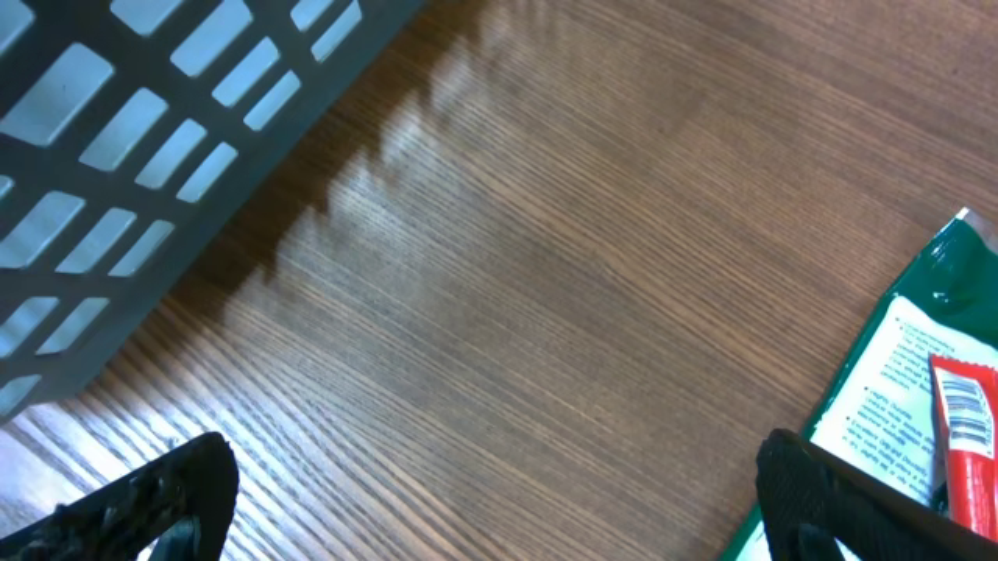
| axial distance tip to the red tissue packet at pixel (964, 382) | 9 cm |
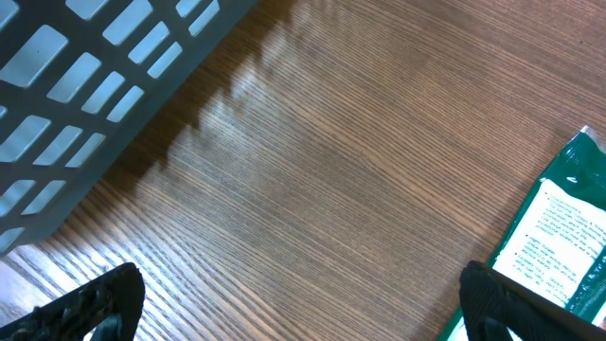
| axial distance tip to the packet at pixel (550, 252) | 9 cm |
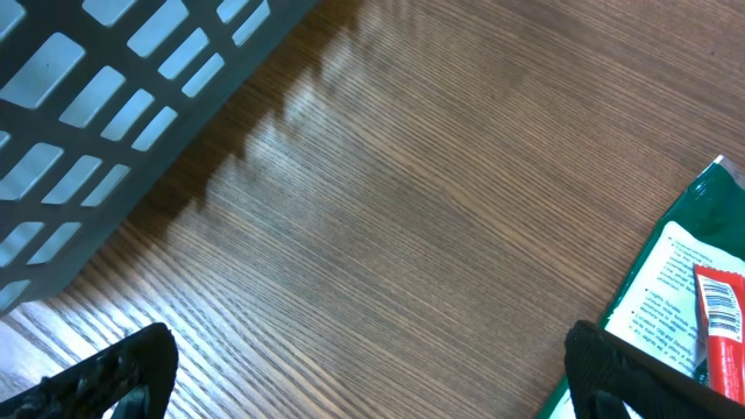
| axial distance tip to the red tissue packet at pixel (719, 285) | 9 cm |
